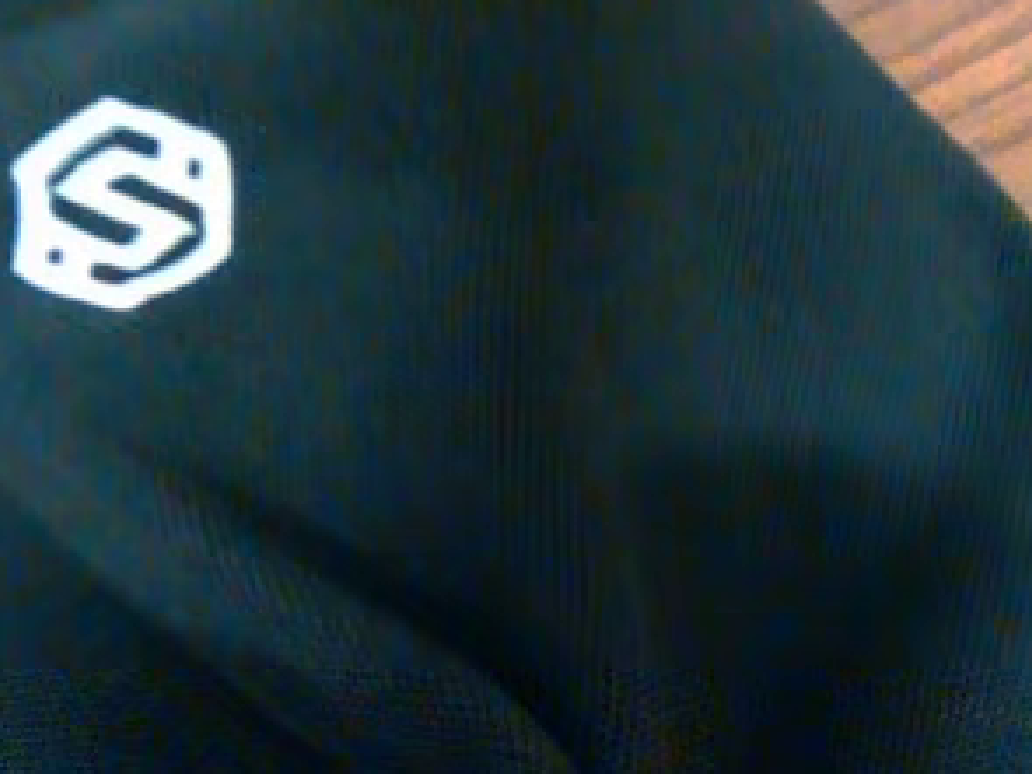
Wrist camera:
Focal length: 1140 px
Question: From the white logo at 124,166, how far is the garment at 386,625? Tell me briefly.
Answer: About 0.057 meters apart.

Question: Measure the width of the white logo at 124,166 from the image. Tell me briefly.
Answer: Something like 0.022 meters.

